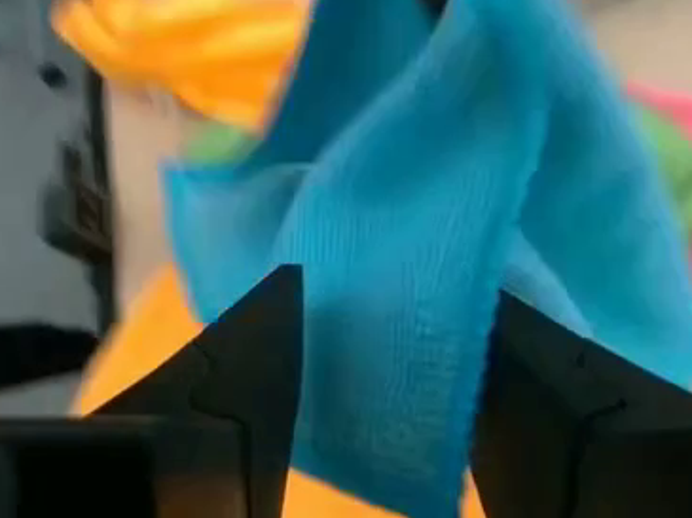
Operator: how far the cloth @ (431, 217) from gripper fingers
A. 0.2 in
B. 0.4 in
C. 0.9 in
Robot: C. 0.9 in
